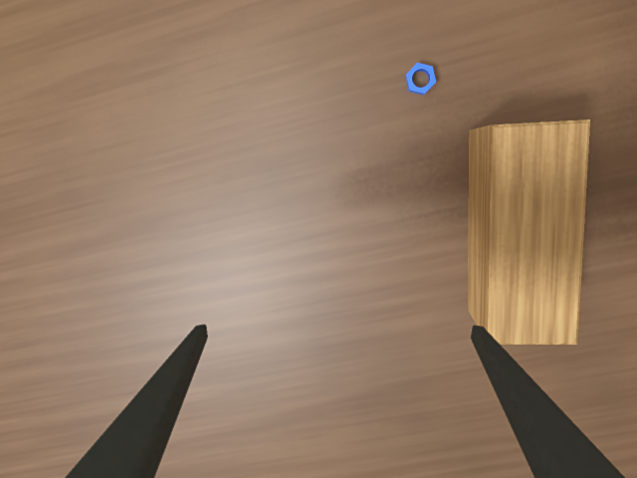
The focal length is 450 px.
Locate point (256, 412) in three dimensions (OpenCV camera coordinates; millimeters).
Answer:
(-37, 103, 266)

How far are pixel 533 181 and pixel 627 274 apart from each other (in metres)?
0.095

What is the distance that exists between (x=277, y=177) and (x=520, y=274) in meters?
0.128

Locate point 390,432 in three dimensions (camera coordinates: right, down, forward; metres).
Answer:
(0.042, 0.112, 0.257)

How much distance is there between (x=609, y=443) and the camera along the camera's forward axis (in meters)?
0.241

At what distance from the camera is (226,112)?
23.5 centimetres

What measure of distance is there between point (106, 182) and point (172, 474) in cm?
18.2

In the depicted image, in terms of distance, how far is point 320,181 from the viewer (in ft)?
0.773

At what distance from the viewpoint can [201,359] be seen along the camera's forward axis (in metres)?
0.265

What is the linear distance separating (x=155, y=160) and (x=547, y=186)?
0.636ft

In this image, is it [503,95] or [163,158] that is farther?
[163,158]

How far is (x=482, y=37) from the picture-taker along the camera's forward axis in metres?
0.212

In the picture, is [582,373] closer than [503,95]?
No

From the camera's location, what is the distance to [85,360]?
27.5 cm

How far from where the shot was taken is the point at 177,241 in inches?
9.94

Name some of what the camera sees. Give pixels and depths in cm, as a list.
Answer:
- nut [420, 69]: 21.3 cm
- block [528, 229]: 18.0 cm

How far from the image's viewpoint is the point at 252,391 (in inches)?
10.40
